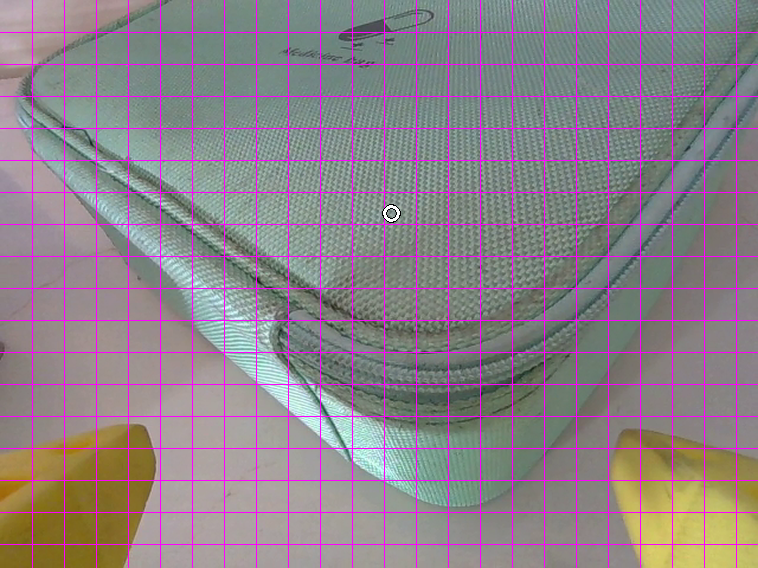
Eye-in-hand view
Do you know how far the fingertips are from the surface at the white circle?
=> about 5.2 centimeters
